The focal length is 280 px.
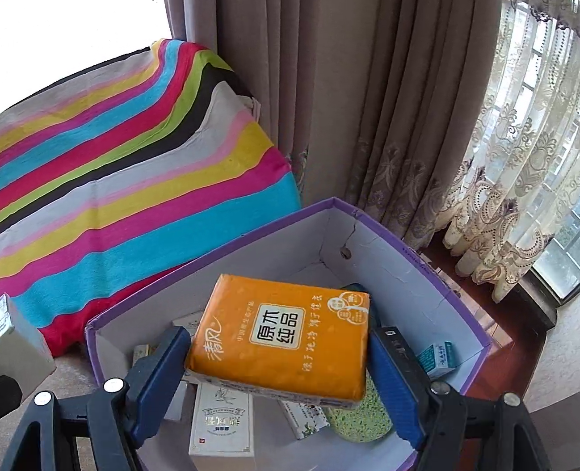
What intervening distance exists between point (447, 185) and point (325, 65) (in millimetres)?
511

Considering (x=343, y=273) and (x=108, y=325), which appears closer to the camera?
(x=108, y=325)

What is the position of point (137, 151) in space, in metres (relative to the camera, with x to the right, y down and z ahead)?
(-0.253, -0.147, 0.398)

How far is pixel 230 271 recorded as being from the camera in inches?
11.20

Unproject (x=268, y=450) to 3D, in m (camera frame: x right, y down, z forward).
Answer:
(-0.019, 0.225, 0.225)

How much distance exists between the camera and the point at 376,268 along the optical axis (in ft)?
1.031

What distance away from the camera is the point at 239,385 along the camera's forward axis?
96mm

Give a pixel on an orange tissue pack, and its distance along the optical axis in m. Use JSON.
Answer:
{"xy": [281, 340], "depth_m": 0.102}

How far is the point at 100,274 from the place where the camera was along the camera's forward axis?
23.3cm

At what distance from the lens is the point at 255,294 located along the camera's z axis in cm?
11.7

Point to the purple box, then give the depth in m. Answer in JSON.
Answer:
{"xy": [451, 300], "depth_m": 0.244}

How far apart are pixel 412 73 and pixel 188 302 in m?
0.784

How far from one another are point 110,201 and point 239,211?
18.4 centimetres

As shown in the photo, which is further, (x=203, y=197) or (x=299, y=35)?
(x=299, y=35)

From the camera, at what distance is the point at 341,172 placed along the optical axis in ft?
3.238

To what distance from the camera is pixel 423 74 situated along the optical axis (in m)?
0.612

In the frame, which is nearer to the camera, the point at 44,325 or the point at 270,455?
the point at 44,325

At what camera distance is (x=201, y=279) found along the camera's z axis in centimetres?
26.2

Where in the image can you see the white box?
(4, 350)

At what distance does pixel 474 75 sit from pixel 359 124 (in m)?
0.440
